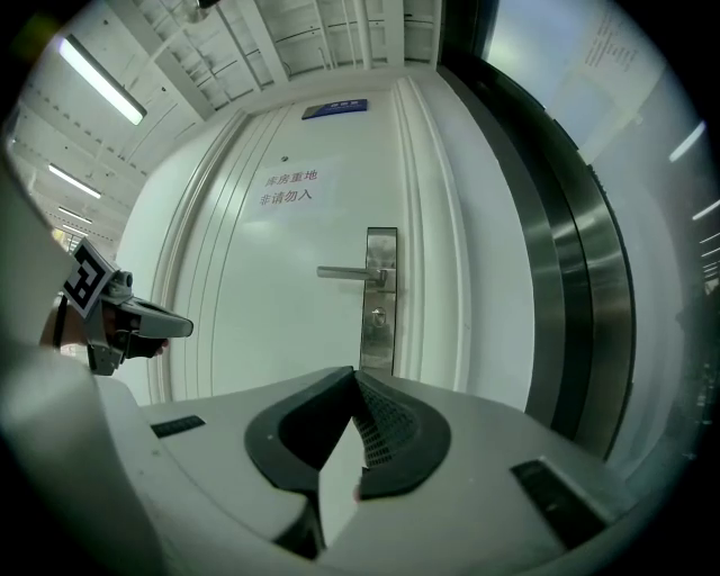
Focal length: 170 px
- does the surface at [248, 359] exceed 20 cm in distance from the camera
Answer yes or no.
- yes
- What's the distance to the surface at [348, 242] from the camera position? Reply in plain English.
- Estimated at 39.8 cm.
- the surface at [363, 384] vs the surface at [272, 198], which is further away
Reply in plain English.
- The surface at [272, 198], by depth.
- Judging from the image, how far is the surface at [363, 384] from the surface at [389, 208]? Reply in plain English.
- My estimate is 41.0 cm.
- what is distance of the surface at [268, 277] to the camera
Reply in plain English.
- Estimated at 40.5 cm.
- Need depth of the surface at [209, 269] from the camera. Reply in plain English.
- About 43.9 cm.
- Quick one: depth of the surface at [389, 208]? Reply in plain English.
- Depth: 40.4 cm.
- how far is it the surface at [209, 269] to the surface at [348, 242]
Reply in plain English.
- Straight line: 45.7 cm.
